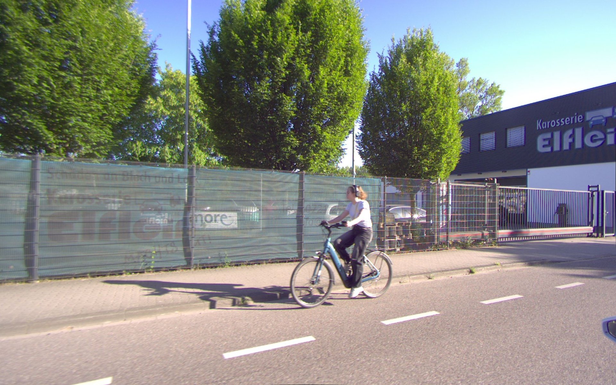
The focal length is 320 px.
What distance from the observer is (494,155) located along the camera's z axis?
79.7ft

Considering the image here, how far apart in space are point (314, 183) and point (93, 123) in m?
4.78

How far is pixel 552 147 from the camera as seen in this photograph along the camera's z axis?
817 inches

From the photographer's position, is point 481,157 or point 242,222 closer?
point 242,222

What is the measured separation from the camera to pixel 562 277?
6.61 metres

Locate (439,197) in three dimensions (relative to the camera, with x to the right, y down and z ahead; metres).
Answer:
(4.66, 0.09, 11.45)

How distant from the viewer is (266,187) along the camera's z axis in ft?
23.8

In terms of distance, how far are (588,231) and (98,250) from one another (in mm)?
20181

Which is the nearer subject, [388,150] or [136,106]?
[136,106]

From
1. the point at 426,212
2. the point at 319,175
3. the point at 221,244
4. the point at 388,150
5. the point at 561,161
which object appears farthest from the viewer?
the point at 561,161

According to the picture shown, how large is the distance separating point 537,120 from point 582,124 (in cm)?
264

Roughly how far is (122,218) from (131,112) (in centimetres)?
273

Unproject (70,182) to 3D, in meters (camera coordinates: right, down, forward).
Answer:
(-4.27, -0.22, 5.62)

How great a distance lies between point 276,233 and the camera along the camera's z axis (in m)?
7.42

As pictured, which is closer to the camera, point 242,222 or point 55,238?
point 55,238

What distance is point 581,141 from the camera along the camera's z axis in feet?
63.5

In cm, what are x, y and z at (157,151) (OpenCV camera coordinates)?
(-1647, -447, 3401)

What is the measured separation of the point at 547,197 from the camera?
2098 cm

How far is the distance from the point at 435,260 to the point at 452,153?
3.74 metres

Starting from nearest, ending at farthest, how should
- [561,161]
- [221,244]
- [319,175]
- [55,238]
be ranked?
[55,238] → [221,244] → [319,175] → [561,161]

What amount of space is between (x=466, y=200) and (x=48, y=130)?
1108 centimetres

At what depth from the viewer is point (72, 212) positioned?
18.5 ft

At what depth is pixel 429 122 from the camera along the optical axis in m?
9.53
